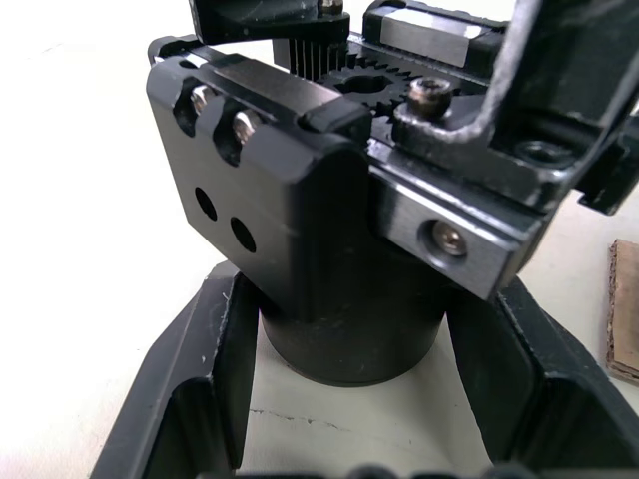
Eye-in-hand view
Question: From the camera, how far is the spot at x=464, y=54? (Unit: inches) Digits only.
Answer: 2.6

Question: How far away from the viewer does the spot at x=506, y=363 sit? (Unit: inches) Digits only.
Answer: 2.5

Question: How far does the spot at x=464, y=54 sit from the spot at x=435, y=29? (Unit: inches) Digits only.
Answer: 0.3

